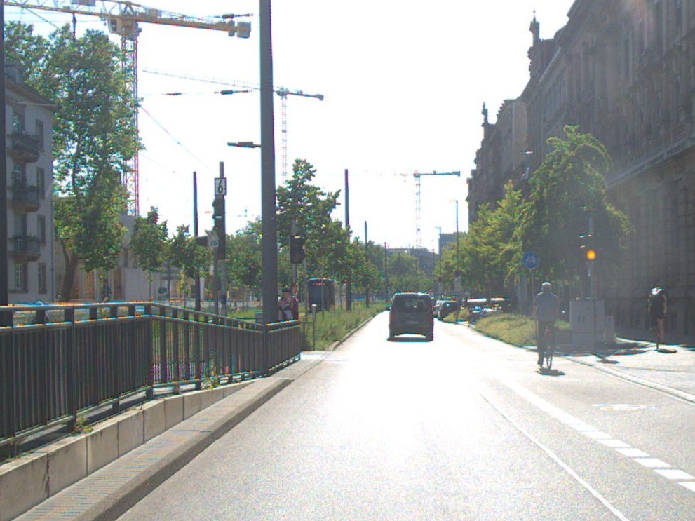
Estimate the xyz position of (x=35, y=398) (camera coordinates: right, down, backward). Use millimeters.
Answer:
(-2179, 923, -8080)

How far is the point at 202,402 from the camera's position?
13.9 metres

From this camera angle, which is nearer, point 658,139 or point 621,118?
point 658,139

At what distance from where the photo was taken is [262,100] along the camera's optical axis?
24543 mm

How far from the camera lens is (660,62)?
149 feet

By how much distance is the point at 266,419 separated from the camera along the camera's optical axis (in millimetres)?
14150

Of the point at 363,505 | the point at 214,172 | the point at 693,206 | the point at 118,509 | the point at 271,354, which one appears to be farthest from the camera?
the point at 693,206

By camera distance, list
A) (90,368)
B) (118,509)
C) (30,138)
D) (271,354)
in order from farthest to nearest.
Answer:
1. (30,138)
2. (271,354)
3. (90,368)
4. (118,509)

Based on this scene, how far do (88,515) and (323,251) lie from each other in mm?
43313

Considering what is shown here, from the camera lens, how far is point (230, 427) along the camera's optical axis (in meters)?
12.9

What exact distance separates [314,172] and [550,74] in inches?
1638

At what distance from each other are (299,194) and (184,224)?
107 feet

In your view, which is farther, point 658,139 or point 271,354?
point 658,139

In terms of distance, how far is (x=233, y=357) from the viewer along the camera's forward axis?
1778 centimetres

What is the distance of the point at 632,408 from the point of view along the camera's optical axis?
15165mm

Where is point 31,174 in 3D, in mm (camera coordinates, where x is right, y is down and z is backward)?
(-21340, -5514, -78657)

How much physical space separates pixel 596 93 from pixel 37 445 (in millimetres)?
52995

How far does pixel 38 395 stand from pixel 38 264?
74007mm

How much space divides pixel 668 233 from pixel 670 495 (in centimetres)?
3637

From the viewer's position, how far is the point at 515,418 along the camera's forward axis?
46.4 ft

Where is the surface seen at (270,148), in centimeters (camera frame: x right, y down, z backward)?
(-164, -228, -2448)

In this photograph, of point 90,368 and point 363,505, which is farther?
point 90,368

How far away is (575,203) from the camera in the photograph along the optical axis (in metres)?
39.6
